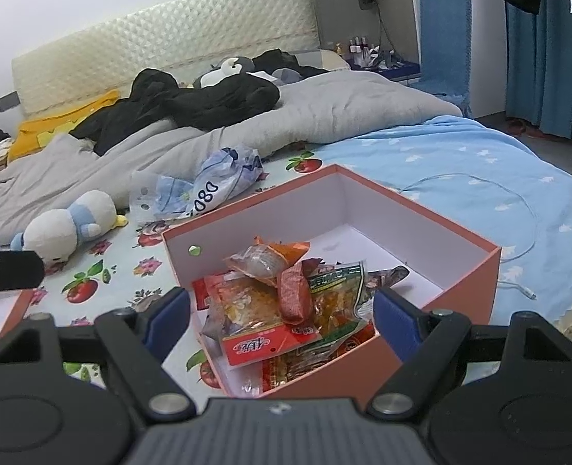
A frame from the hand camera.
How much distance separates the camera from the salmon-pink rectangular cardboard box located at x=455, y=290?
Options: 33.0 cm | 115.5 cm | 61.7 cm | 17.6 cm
33.0 cm
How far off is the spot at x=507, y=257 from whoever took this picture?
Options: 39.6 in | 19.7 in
19.7 in
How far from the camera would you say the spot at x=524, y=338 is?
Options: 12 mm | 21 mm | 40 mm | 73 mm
73 mm
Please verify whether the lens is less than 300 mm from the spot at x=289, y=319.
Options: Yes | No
No
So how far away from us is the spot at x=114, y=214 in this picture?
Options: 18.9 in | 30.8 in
30.8 in
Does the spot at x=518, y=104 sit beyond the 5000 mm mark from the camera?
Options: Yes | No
No
